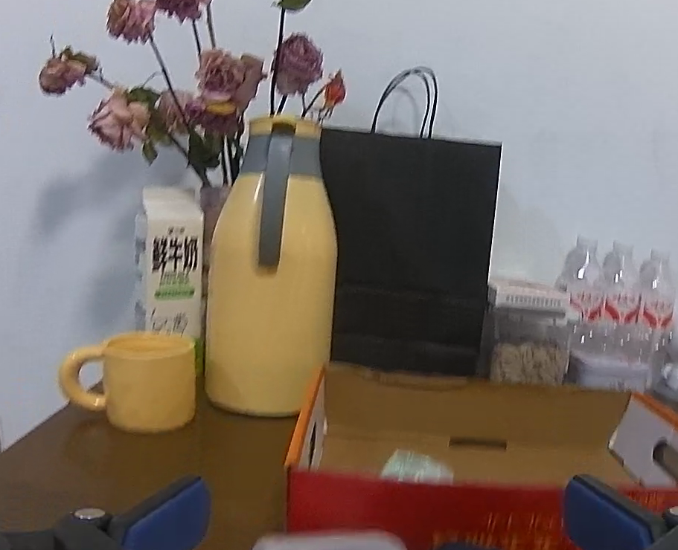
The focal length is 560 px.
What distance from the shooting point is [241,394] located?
0.559m

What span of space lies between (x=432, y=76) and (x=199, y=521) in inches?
29.31

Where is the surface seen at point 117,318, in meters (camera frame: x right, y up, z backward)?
(-0.352, -0.061, -0.830)

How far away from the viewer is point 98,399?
0.512 metres

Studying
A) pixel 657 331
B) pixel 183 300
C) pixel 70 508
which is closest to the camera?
pixel 70 508

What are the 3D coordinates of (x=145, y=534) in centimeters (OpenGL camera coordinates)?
(-4.2, -5.3, -10.3)

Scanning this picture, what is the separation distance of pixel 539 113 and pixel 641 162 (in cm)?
18.1

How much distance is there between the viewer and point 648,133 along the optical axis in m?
0.750

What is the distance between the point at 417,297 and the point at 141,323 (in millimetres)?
345

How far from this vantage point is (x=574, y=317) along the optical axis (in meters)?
0.654

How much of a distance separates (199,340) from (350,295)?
0.641 feet

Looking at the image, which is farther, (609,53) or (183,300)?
(609,53)

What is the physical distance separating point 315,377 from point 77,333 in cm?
55.2

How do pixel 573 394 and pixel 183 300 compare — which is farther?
pixel 183 300

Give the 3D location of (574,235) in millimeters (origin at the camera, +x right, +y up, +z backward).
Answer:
(347, 65, -776)

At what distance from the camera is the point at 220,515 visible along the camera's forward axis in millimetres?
361

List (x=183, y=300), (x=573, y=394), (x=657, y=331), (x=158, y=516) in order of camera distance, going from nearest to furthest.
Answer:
(x=158, y=516)
(x=573, y=394)
(x=183, y=300)
(x=657, y=331)

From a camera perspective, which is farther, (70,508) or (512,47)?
(512,47)

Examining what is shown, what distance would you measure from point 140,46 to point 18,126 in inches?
9.88

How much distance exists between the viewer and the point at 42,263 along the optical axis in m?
0.829

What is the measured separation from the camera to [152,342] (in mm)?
555

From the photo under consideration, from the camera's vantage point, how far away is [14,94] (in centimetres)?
80.4

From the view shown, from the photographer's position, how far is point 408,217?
2.247ft
